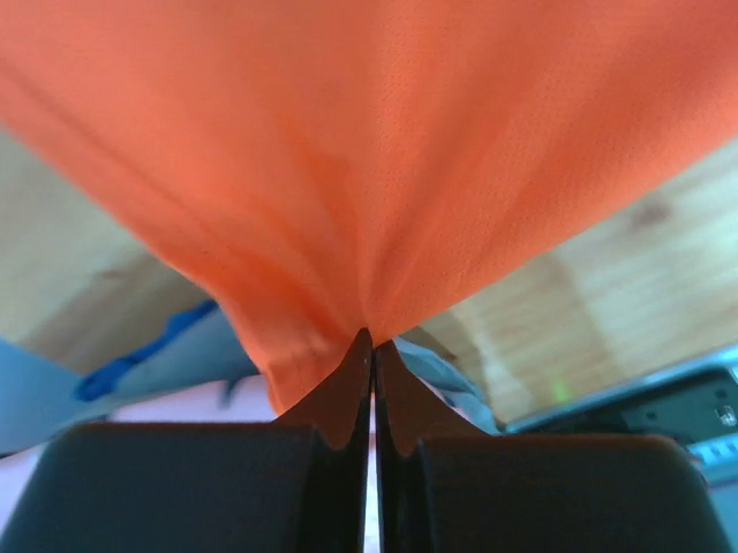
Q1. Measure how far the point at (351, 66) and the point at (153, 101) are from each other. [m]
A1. 0.078 m

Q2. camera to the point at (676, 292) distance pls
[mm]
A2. 229 mm

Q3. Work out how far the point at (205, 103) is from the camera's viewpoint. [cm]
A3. 16.9 cm

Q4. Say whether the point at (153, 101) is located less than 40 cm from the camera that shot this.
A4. Yes

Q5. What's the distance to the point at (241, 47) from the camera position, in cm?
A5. 15.6 cm

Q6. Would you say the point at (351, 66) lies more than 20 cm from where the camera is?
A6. No

